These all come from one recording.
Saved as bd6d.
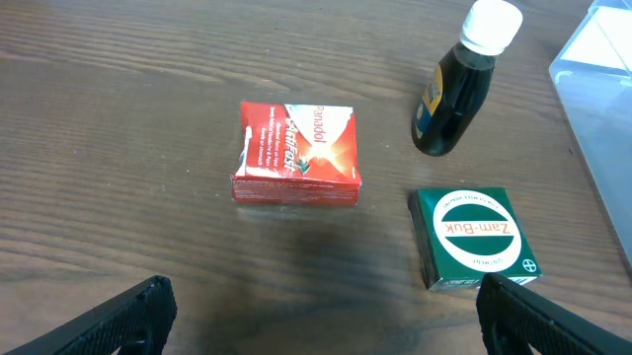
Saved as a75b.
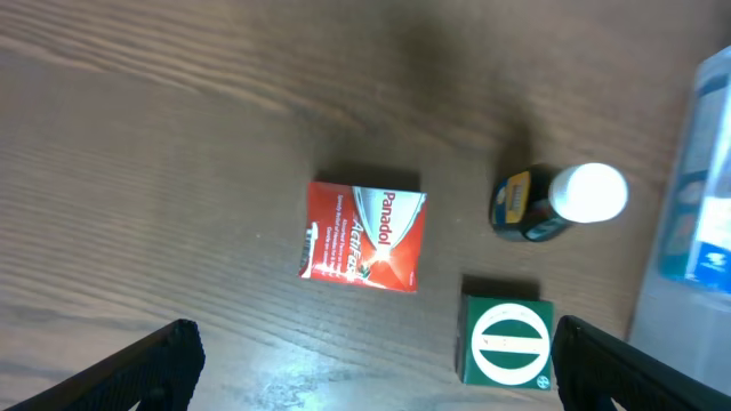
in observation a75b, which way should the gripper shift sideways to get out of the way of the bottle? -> left
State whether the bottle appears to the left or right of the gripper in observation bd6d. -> right
